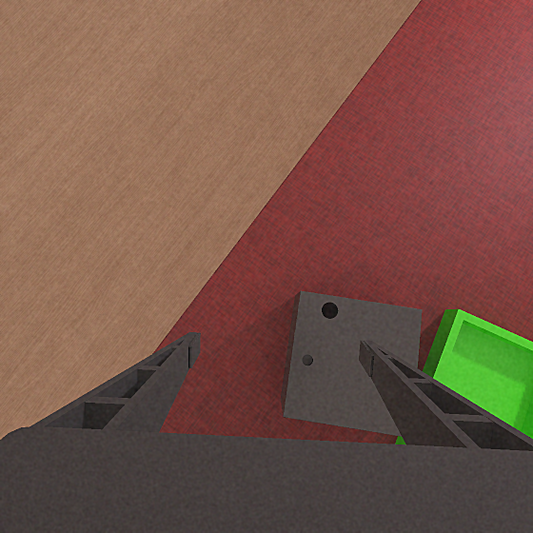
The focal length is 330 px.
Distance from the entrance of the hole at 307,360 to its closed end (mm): 6
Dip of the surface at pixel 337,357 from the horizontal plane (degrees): 0
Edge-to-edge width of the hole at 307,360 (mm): 10
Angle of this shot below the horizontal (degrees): 81
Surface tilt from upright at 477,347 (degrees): 90
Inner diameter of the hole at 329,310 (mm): 16
